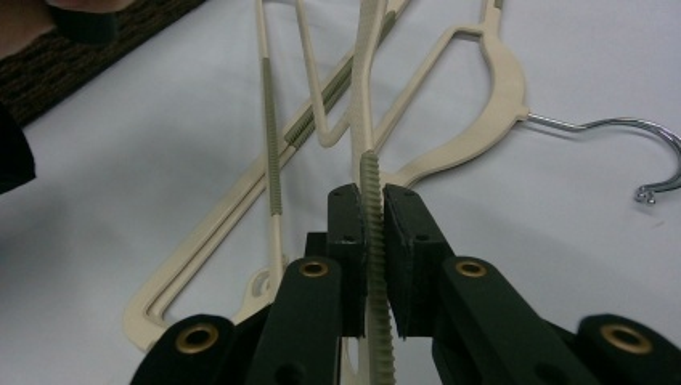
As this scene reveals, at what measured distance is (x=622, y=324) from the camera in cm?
5.6

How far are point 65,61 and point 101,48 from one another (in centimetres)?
3.2

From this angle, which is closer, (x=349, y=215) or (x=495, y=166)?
(x=349, y=215)

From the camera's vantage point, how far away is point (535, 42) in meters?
0.242

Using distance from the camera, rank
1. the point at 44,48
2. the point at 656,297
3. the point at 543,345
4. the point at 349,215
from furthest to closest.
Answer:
1. the point at 44,48
2. the point at 656,297
3. the point at 349,215
4. the point at 543,345

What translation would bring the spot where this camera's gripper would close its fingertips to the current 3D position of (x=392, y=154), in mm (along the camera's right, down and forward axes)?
(23, -29, 97)

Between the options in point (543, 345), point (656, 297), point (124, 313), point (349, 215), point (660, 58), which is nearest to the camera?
point (543, 345)

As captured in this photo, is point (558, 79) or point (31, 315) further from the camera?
point (558, 79)

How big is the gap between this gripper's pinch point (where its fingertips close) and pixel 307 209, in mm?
91

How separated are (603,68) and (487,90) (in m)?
0.071

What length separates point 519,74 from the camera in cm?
22.2

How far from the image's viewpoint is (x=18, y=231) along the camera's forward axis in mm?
232

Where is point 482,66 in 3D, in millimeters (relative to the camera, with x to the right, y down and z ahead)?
(98, -86, 238)

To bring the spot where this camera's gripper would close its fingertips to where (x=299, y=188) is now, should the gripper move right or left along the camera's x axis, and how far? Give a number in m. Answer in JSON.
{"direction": "left", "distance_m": 0.033}

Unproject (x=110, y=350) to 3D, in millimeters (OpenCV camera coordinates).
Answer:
(-115, 79, 173)

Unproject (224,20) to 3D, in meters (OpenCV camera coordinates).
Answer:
(-0.115, -0.172, 0.346)

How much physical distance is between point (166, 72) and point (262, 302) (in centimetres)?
24.3

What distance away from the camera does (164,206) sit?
0.221 metres

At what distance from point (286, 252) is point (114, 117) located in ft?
0.684

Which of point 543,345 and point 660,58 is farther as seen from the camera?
point 660,58

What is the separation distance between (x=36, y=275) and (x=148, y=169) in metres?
0.089

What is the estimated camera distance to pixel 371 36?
0.127 metres

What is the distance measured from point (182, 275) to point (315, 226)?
7.6 centimetres

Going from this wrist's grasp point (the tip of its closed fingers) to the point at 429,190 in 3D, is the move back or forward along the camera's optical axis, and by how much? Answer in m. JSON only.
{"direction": "forward", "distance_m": 0.078}

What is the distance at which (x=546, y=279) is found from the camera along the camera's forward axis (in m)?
0.153

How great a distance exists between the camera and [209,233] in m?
0.198

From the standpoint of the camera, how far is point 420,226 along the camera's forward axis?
0.263 ft
